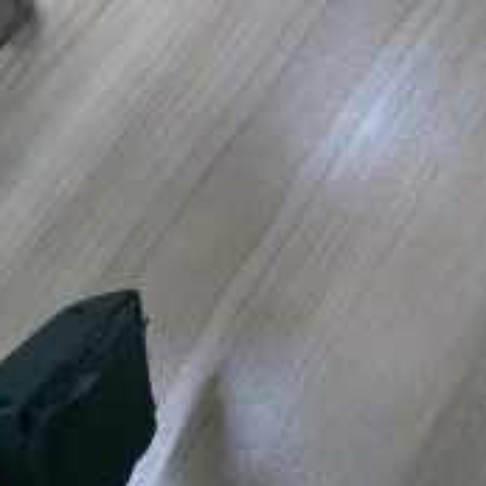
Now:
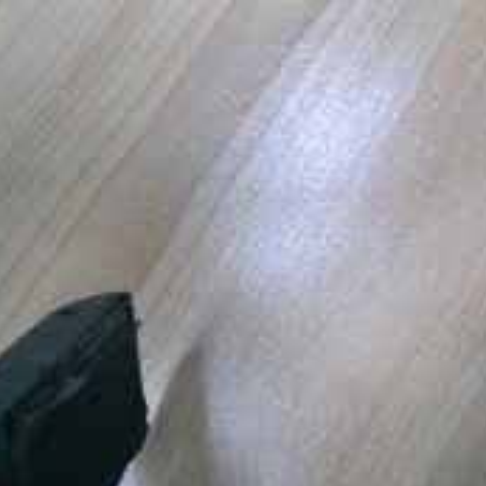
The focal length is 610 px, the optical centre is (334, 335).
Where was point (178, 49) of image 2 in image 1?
[282, 39]
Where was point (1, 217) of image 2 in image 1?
[120, 189]
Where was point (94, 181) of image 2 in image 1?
[205, 158]
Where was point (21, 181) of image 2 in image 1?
[138, 157]
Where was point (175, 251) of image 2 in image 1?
[281, 224]
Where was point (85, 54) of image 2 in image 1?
[196, 42]
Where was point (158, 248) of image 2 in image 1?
[265, 221]
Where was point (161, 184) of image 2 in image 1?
[267, 162]
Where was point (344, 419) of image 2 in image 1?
[439, 383]
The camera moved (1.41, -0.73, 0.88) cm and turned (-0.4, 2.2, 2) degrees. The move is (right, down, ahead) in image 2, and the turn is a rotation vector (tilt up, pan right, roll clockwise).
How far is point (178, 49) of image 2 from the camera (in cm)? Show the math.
In image 1: (282, 39)
Lens distortion: small
Without the rotation = (282, 39) rotated by (0.4, -2.2, -2) degrees = (248, 35)
Disparity in x = 248 − 178 = 70 px
Pixels from centre = 248 − 334 = -86 px
Depth = (focal length × move right − pixels from centre × move ahead) ÷ disparity = (610 × 1.41 − (-86) × 0.88) ÷ 70 = (860.1 − (-75.68)) ÷ 70 = 935.78 ÷ 70 = 13.4 cm
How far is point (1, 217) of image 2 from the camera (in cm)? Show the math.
In image 1: (120, 189)
Lens distortion: small
Without the rotation = (120, 189) rotated by (0.4, -2.2, -2) degrees = (88, 190)
Disparity in x = 88 − 1 = 87 px
Pixels from centre = 88 − 334 = -246 px
Depth = (focal length × move right − pixels from centre × move ahead) ÷ disparity = (610 × 1.41 − (-246) × 0.88) ÷ 87 = (860.1 − (-216.48)) ÷ 87 = 1076.58 ÷ 87 = 12.4 cm
